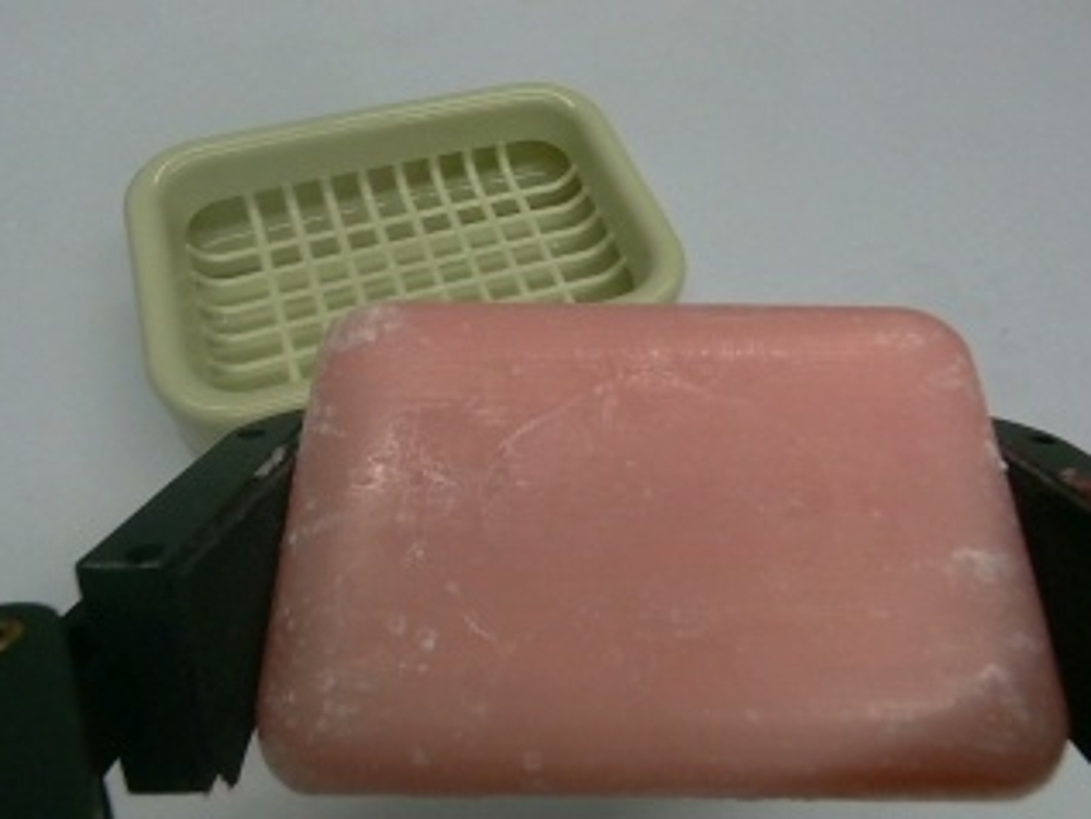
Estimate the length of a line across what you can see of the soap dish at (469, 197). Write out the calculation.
Actual span: about 12.0 cm
Edge pixels: (141, 311), (628, 161)
Span in pixels = sqrt((628 - 141)^2 + (311 - 161)^2) = 510 px
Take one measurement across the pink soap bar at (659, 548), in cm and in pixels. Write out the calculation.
Actual span: about 7.3 cm
Edge pixels: (283, 548), (1023, 548)
Span in pixels = 1023 - 283 = 740 px
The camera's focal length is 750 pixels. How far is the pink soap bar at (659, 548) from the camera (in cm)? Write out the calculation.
Distance = focal length * actual span / span in pixels = 750 * 7.3 / 740 = 7.4 cm
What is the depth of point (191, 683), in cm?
6.4
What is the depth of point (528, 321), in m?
0.083
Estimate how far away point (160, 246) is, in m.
0.168
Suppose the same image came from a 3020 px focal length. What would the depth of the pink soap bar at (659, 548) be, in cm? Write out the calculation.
Distance = focal length * actual span / span in pixels = 3020 * 7.3 / 740 = 29.8 cm
